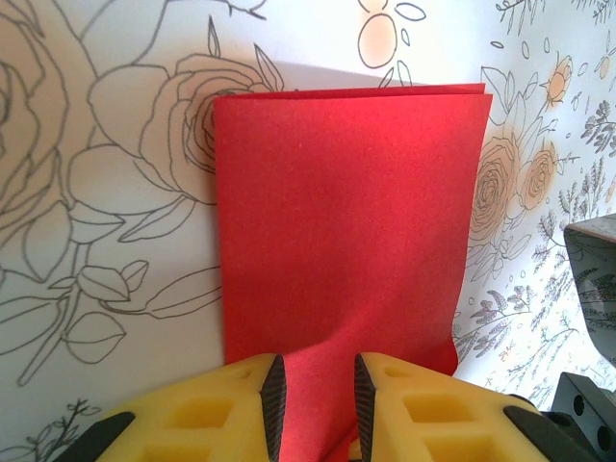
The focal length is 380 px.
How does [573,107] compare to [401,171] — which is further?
[573,107]

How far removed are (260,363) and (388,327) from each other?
0.165 ft

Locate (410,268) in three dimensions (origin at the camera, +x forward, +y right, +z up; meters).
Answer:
(0.115, 0.031, -0.011)

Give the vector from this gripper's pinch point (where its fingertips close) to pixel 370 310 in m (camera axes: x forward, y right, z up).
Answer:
(0.015, 0.015, 0.011)

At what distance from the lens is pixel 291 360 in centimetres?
9.5

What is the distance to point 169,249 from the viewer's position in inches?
2.67

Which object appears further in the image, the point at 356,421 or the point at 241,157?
the point at 356,421

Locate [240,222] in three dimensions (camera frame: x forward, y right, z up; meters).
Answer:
(0.074, -0.014, 0.002)

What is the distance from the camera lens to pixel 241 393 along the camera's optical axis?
0.07m

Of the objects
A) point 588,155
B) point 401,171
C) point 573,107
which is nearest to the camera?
point 401,171

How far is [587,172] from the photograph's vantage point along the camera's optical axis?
0.652 ft

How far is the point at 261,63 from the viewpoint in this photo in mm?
68

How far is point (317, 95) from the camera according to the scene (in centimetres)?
7.8

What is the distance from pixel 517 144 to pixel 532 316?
11.7 centimetres

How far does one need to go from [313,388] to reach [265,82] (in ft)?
0.26

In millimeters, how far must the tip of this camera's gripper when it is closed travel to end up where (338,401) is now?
27

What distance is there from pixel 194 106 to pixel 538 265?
0.19 meters

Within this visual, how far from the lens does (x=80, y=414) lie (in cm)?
6.6

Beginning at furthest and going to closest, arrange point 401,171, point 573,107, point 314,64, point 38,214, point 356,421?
point 573,107
point 356,421
point 401,171
point 314,64
point 38,214

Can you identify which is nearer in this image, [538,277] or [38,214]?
[38,214]

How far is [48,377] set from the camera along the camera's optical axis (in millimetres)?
61

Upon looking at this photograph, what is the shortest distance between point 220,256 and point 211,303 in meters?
0.01

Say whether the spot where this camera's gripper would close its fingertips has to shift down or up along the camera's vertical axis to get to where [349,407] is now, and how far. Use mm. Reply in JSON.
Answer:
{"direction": "down", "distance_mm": 21}

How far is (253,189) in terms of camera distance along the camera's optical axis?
7.4cm

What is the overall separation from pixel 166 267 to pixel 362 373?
0.159 ft

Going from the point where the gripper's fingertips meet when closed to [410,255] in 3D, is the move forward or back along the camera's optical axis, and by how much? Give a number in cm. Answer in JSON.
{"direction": "forward", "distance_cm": 2.0}

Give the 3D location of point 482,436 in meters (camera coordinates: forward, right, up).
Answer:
(0.056, 0.026, -0.031)
